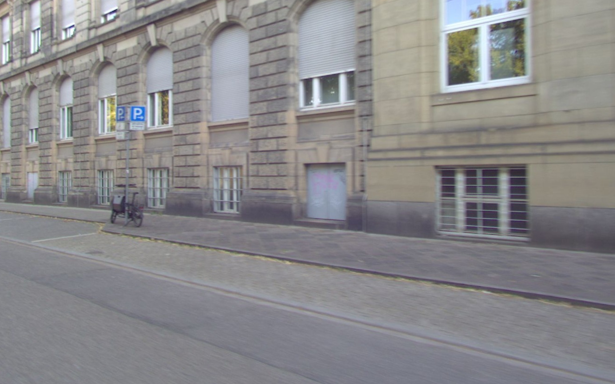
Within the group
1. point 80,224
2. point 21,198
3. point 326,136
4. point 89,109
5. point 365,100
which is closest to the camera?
point 365,100

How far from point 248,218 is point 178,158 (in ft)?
12.2

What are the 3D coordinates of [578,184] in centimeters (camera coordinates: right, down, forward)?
(456, -15, 858)

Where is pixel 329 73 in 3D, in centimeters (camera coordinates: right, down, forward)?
(56, -296, 1191)

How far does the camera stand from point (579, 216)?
8598 mm

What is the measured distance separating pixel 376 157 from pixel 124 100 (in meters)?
10.7

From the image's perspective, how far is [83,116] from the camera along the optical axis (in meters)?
18.5

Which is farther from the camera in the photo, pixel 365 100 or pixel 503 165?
pixel 365 100

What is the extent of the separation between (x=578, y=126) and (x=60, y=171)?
64.1 feet

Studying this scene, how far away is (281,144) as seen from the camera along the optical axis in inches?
490

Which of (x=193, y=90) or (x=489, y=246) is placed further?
(x=193, y=90)

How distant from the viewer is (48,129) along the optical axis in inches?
803

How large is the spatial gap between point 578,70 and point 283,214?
23.0 ft

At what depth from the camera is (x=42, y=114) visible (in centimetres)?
2065

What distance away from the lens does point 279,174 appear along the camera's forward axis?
12.5m

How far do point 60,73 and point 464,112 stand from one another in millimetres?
17709

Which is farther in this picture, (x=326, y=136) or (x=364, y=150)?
(x=326, y=136)

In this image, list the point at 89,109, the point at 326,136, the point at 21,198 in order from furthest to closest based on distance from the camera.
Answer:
the point at 21,198 → the point at 89,109 → the point at 326,136

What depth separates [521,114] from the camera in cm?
925

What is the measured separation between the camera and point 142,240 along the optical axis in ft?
34.6

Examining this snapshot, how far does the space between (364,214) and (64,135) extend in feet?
52.7

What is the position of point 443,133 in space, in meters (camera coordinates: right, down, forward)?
(2.77, -1.19, 9.92)

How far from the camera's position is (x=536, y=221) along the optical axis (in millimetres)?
8943
